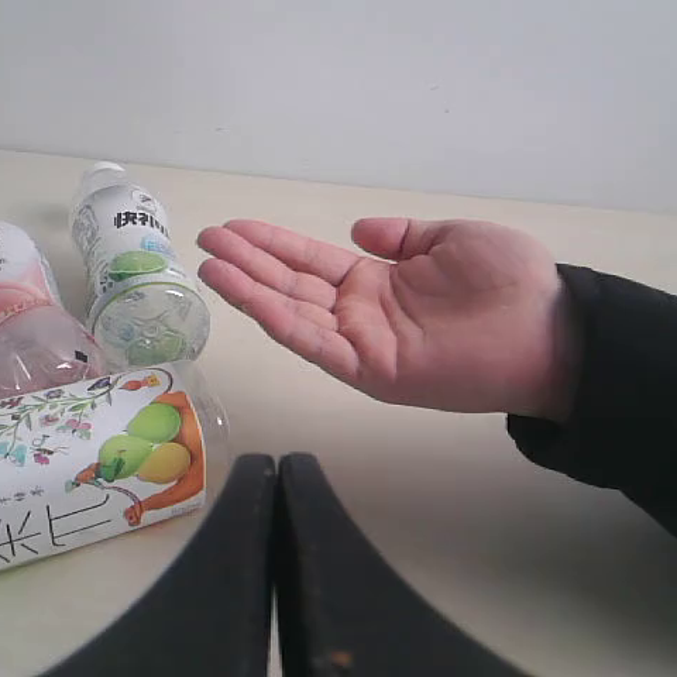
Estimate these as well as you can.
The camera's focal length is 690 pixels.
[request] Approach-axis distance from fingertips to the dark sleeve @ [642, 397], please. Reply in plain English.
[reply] I'd say 0.110m.
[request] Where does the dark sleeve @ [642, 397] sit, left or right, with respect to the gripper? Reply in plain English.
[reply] Right, as far as I can tell.
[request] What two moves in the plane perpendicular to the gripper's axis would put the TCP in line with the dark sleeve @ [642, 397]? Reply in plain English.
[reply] Go 0.125m right and 0.037m down.
